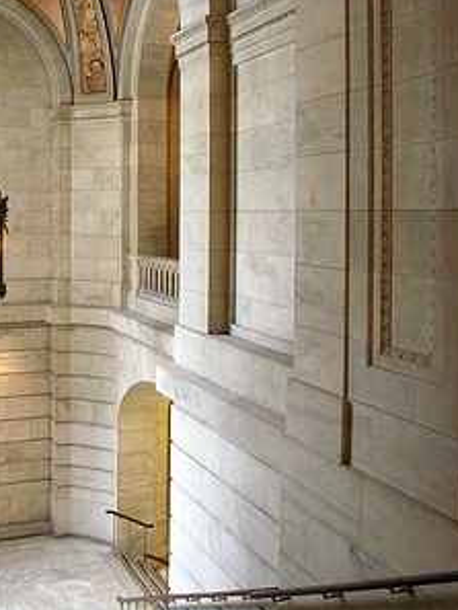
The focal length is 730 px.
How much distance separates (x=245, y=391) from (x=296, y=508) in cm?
151

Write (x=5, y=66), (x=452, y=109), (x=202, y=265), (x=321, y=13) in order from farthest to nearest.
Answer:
(x=5, y=66), (x=202, y=265), (x=321, y=13), (x=452, y=109)

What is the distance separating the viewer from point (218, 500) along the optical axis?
7.72m

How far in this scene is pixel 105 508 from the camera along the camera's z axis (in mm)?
13239

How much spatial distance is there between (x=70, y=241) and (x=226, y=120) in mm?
5810

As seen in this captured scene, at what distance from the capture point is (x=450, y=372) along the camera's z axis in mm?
4583

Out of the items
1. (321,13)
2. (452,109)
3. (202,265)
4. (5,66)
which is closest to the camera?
(452,109)

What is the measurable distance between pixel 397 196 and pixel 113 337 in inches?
334

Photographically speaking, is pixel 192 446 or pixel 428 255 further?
pixel 192 446

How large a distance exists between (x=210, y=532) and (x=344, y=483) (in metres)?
2.92

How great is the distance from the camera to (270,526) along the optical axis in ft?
22.2

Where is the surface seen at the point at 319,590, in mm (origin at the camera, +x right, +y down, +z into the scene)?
(469, 1541, 4355)

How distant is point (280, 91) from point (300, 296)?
231 cm

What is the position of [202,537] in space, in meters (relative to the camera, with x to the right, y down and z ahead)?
(-0.32, 2.43, 8.17)

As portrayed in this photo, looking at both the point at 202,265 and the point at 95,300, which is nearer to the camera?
the point at 202,265

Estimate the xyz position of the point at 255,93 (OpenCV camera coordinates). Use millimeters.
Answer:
(283, -2186, 7441)

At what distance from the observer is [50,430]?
13671mm

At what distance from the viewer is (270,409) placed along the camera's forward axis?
6.90m

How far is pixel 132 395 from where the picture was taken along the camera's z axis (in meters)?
12.5

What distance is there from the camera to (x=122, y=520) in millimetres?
12896

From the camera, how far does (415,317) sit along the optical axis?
4833 millimetres

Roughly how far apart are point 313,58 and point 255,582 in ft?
15.0

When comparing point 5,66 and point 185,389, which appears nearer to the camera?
point 185,389
